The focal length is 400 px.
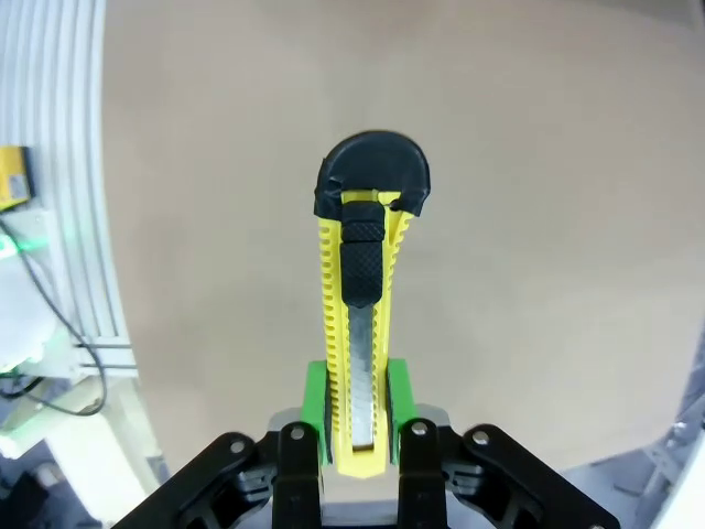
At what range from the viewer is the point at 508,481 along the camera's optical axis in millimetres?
85

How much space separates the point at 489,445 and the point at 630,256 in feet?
0.995

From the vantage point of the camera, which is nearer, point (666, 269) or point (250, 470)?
point (250, 470)

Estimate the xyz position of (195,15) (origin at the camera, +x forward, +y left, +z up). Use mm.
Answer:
(245, 120, 196)

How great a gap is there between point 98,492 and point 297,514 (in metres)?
0.804

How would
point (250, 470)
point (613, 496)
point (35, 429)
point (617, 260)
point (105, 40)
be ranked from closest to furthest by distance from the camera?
point (250, 470), point (105, 40), point (617, 260), point (35, 429), point (613, 496)

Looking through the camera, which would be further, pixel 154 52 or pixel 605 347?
pixel 605 347

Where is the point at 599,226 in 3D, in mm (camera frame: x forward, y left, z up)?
(293, -210, 39)

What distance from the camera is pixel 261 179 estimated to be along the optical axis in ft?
0.919

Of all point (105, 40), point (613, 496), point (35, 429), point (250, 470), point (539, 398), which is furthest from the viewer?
point (613, 496)

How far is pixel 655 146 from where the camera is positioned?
0.275m

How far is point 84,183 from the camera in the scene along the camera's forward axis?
0.399m

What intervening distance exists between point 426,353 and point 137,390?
0.432 metres

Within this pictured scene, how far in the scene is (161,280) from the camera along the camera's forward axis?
0.971 feet

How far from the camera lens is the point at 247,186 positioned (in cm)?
28.1

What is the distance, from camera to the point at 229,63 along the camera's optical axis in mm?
257

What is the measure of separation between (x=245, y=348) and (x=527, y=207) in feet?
0.825

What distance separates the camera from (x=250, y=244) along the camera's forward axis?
0.958ft

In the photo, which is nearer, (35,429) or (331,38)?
(331,38)

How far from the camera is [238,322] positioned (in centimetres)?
30.7

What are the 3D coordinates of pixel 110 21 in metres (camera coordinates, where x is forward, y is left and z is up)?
(0.240, 0.200, 0.207)

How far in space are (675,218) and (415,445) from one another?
36.5 cm

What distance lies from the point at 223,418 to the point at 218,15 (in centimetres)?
33.5
